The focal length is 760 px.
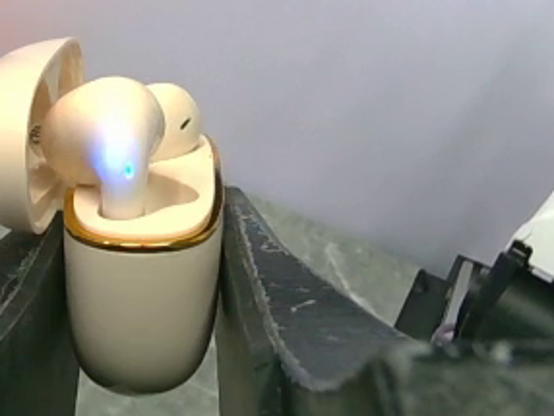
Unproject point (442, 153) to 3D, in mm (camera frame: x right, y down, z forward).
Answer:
(165, -57, 790)

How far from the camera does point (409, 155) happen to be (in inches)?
31.57

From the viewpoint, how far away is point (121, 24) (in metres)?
0.859

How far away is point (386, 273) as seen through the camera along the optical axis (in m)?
0.753

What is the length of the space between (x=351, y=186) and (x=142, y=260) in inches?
29.26

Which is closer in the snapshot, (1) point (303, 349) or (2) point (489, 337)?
(1) point (303, 349)

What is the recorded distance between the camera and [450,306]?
730 millimetres

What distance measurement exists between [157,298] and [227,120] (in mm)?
763

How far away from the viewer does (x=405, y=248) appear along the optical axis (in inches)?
32.99

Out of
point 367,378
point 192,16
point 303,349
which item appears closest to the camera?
point 367,378

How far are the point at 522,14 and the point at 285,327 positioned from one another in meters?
0.703

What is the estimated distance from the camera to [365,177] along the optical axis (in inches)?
32.51

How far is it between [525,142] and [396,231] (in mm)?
162

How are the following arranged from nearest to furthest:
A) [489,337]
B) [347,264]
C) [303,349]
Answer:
[303,349] < [489,337] < [347,264]

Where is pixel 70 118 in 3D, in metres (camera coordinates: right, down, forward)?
(-0.028, -0.012, 0.101)

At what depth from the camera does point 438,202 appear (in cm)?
80.9

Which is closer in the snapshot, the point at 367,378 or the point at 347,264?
the point at 367,378

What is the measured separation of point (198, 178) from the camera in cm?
11.3

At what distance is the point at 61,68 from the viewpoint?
11.1 cm

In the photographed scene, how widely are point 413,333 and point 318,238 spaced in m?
0.144

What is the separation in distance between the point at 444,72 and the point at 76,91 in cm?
69.4

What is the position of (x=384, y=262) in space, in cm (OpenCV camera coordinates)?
(10.3, 5.1, 77.1)

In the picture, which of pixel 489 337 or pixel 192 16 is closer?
pixel 489 337
